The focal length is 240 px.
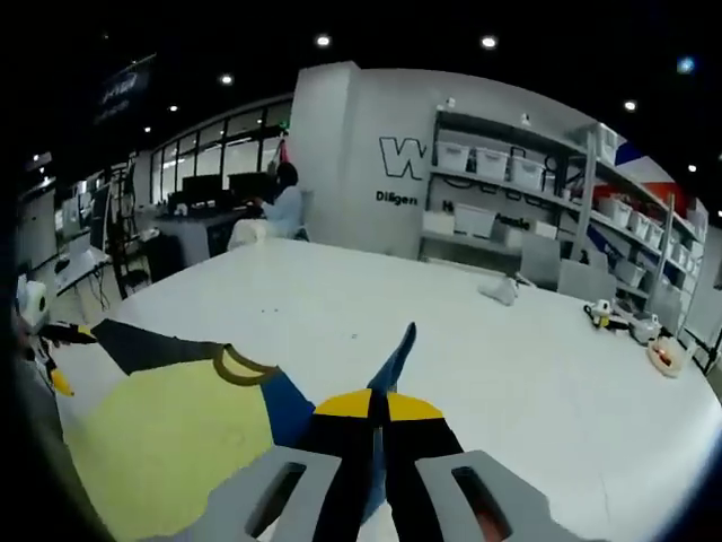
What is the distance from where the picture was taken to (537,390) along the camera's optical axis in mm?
347

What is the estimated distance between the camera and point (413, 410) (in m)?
0.086

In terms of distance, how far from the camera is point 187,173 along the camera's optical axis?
3.728m

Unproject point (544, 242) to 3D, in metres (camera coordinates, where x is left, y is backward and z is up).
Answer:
(-1.445, -1.645, 0.345)

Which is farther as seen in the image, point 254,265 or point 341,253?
point 341,253

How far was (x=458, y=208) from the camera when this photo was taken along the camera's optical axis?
2009mm

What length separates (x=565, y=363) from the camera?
1.360ft

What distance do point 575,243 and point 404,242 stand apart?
1841 millimetres

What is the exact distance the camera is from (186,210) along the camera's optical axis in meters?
1.957

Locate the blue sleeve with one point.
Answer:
[392,358]

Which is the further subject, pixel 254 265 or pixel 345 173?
pixel 345 173

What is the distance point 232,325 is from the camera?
0.451 m

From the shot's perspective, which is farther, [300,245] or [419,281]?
[300,245]

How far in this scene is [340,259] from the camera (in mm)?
925

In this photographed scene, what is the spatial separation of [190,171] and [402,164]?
4.743m

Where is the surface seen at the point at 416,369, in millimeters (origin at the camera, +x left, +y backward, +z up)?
(-76, -405, -155)

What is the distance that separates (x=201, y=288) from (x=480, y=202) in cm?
251.7

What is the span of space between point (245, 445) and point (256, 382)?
0.387 feet
